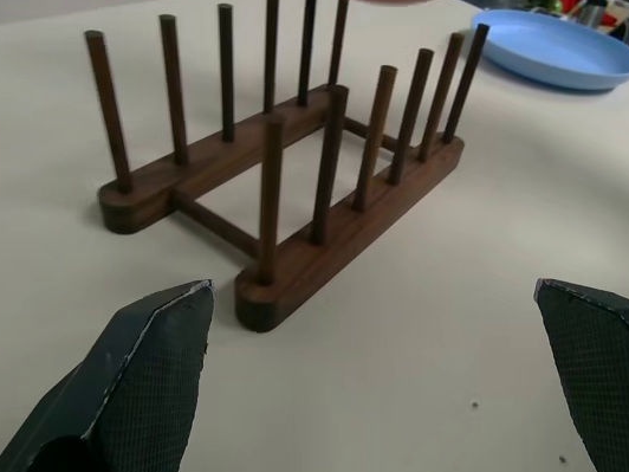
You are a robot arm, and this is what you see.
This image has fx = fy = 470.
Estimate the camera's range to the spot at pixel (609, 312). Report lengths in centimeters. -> 7.5
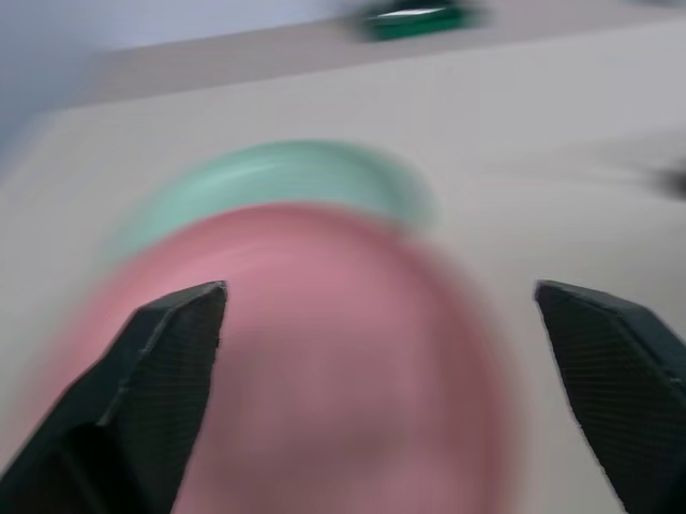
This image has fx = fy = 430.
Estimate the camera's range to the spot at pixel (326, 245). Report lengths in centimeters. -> 22.2
